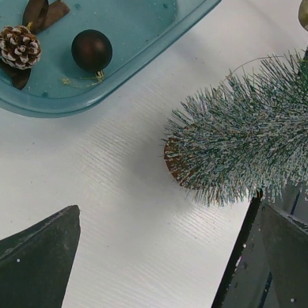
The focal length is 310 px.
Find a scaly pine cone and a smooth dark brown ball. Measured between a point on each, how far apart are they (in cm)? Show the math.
Scaly pine cone: pixel (17, 47), depth ≈ 32.1 cm
Smooth dark brown ball: pixel (92, 50), depth ≈ 35.1 cm
Difference in the image plane ≈ 7.1 cm
Depth difference = 35.1 − 32.1 = 3.0 cm
Total distance = √(difference in the image plane² + depth difference²) = √(7.1² + 3.0²) = 7.7 cm
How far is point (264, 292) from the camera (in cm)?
42.4
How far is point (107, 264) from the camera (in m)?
0.346
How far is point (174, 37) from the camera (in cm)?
35.2
